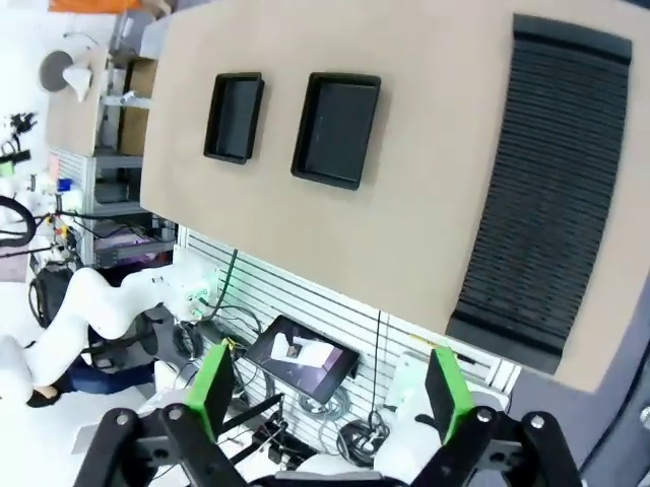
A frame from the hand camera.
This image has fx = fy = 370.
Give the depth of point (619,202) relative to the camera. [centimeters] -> Point (619,202) sits about 37.6 centimeters away.
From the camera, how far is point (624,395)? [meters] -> Roughly 1.019 meters from the viewpoint.
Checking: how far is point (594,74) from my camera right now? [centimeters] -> Estimated at 34.9 centimeters.
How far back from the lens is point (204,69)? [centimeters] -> About 77.7 centimeters.
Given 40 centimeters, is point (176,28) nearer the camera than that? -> No.
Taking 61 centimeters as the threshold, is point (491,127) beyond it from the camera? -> No.
